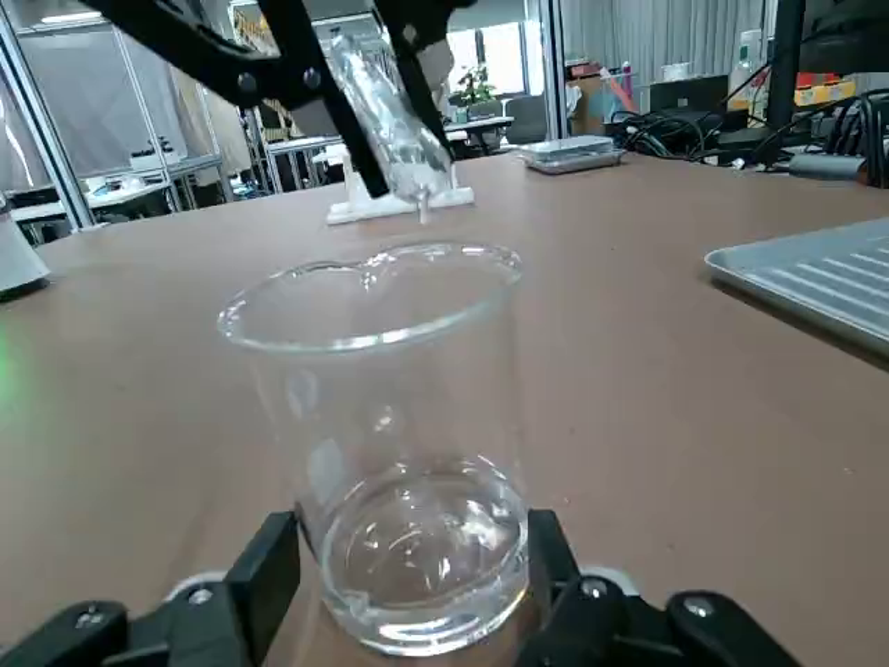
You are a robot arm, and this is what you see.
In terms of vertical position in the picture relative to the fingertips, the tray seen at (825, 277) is further up.
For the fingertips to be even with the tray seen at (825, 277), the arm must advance 19.4 centimeters.
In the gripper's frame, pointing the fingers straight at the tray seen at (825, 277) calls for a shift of 24.9 centimeters to the right and 7.0 centimeters up.
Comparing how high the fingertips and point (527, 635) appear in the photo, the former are higher.
